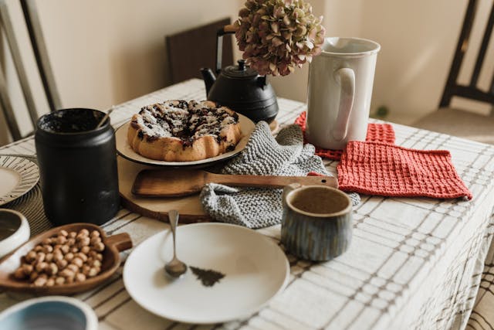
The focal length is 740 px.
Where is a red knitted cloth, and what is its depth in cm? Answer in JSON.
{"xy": [399, 172], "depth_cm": 111.2}
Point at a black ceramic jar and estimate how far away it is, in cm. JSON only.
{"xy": [76, 167], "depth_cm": 93.6}
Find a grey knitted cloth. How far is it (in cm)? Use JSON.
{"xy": [262, 165], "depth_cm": 108.0}
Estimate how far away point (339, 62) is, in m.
1.130
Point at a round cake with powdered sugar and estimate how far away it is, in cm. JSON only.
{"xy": [184, 130], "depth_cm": 113.1}
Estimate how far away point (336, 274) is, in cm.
90.9
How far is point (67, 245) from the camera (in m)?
0.909
